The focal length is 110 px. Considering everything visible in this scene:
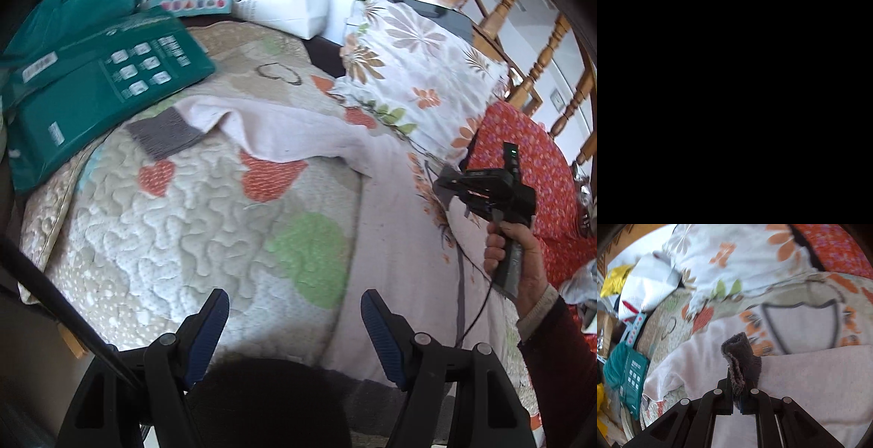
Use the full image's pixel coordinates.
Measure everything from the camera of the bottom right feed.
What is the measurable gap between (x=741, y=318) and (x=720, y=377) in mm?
140

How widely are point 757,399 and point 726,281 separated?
0.924 ft

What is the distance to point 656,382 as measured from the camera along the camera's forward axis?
0.290m

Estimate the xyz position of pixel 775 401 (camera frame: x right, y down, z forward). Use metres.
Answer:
(0.031, 0.044, 0.066)

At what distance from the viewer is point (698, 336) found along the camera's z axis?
0.950 ft

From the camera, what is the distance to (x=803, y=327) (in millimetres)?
161

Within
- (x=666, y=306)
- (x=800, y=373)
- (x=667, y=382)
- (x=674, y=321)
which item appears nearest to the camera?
(x=800, y=373)

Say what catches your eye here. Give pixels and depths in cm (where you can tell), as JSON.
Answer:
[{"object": "cardigan", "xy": [812, 379], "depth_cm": 12.0}, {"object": "grey cuff", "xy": [741, 355]}]

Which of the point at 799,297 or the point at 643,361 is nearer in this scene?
the point at 799,297

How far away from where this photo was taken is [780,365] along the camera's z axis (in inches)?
6.39

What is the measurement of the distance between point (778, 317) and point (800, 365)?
0.345 feet

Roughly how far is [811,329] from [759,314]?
0.115 m

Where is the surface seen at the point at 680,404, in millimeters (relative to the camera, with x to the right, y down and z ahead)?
(-37, 43, 57)

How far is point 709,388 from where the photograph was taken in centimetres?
20.8

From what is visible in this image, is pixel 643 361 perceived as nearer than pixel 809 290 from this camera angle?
No

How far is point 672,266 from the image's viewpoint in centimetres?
33.2

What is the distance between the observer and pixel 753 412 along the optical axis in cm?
6.4

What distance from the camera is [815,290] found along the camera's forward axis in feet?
0.563
